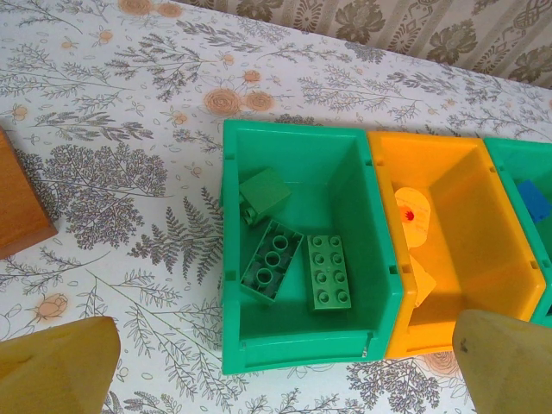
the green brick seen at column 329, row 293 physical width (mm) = 31
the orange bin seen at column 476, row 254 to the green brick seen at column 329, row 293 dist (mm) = 147
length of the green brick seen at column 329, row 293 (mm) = 63
